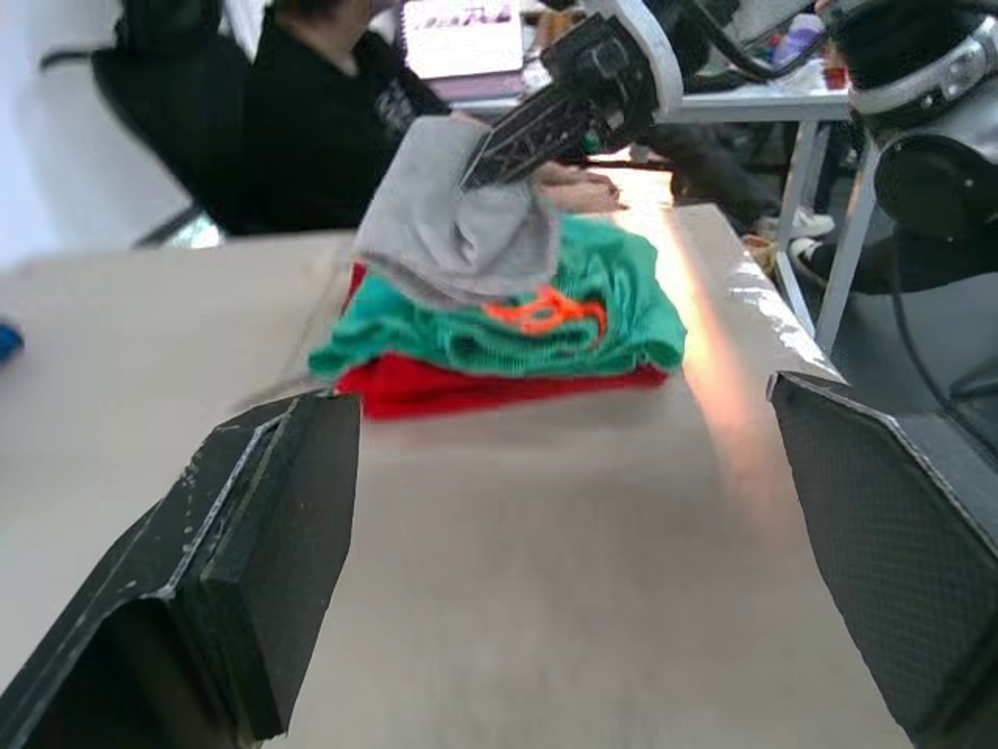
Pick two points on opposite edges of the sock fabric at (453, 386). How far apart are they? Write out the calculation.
Real size ~ 21.2 cm
Opposite edges: (337, 386), (652, 386)
Apparent size = 652 - 337 = 315 px
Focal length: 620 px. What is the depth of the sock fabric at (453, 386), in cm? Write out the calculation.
Depth = focal length * real size / apparent size = 620 * 21.2 / 315 = 41.7 cm
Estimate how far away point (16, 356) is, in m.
0.540
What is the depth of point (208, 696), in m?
0.061
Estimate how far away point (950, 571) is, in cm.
6.1
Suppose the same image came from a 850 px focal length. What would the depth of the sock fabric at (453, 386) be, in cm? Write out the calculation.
Depth = focal length * real size / apparent size = 850 * 21.2 / 315 = 57.2 cm
